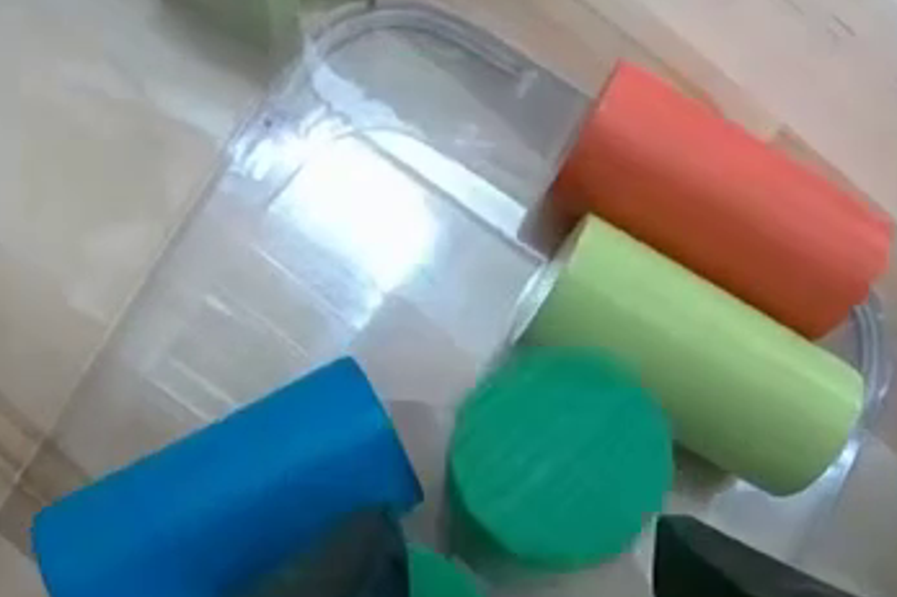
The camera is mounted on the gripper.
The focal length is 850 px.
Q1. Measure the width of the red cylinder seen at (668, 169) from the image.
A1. 2.5 centimeters.

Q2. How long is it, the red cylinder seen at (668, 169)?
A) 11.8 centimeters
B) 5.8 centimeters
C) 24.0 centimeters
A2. B) 5.8 centimeters

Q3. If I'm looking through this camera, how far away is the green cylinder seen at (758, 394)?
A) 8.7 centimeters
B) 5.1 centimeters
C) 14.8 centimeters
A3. C) 14.8 centimeters

